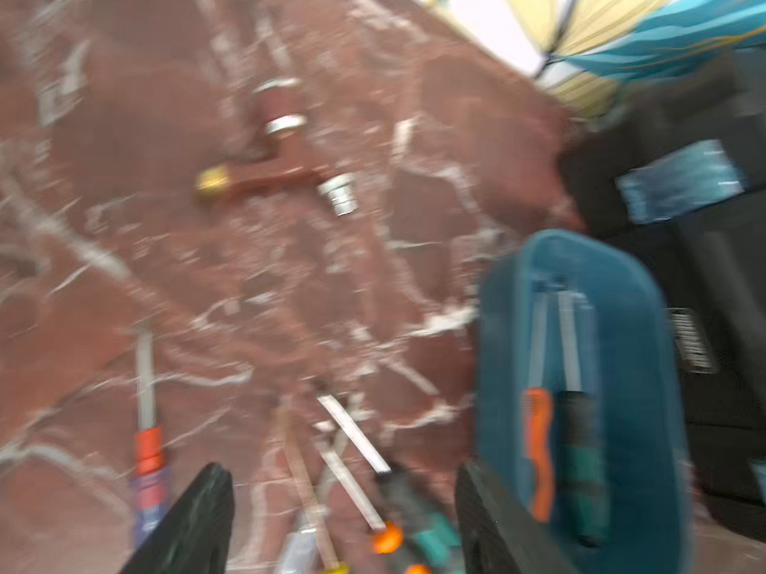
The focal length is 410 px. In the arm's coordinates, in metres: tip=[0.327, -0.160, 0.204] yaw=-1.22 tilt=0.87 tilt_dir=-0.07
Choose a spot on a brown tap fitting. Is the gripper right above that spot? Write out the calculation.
Brown tap fitting: pixel (298, 164)
Where the gripper would land: (214, 418)
Offset right in the image ≈ 0.043 m
Offset up in the image ≈ 0.167 m
Image right, in the arm's axes = (cos(yaw), sin(yaw)) = (cos(-1.22), sin(-1.22)) = (0.344, -0.939)
Image up, in the arm's axes = (-sin(yaw), cos(yaw)) = (0.939, 0.344)
Move = offset right × image right + offset up × image up = 0.043 × (0.344, -0.939) + 0.167 × (0.939, 0.344) = (0.172, 0.017) m
New position = tip + move = (0.327, -0.160) + (0.172, 0.017) = (0.499, -0.143) m
Distance to move = √(0.172² + 0.017²) = 0.173 m
Lined up (within 0.02 m)? 0.173 ≥ 0.02, so no
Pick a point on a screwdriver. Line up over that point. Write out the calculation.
Screwdriver: pixel (427, 525)
Where the gripper would land: (214, 418)
Offset right in the image ≈ 0.140 m
Offset up in the image ≈ -0.065 m
Image right, in the arm's axes = (cos(yaw), sin(yaw)) = (cos(-1.22), sin(-1.22)) = (0.344, -0.939)
Image up, in the arm's axes = (-sin(yaw), cos(yaw)) = (0.939, 0.344)
Move = offset right × image right + offset up × image up = 0.140 × (0.344, -0.939) + (-0.065) × (0.939, 0.344) = (-0.013, -0.154) m
New position = tip + move = (0.327, -0.160) + (-0.013, -0.154) = (0.314, -0.314) m
Distance to move = √((-0.013)² + (-0.154)²) = 0.155 m
Lined up before moving (within 0.02 m)? 0.155 ≥ 0.02, so no
